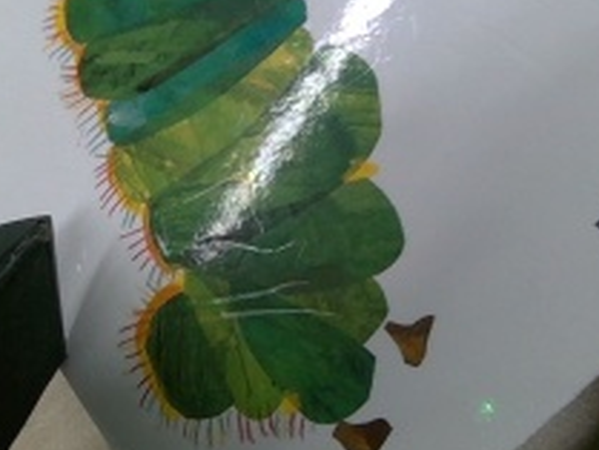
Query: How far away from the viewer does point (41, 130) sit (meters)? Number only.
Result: 0.106
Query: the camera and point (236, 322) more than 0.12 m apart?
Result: No
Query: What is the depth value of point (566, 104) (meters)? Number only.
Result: 0.082
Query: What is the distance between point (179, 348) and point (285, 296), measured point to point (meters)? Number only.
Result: 0.018
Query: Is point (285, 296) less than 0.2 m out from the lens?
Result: Yes
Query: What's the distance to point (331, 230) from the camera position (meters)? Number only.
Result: 0.088
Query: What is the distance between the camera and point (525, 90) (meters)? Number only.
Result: 0.084
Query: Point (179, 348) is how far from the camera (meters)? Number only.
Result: 0.091
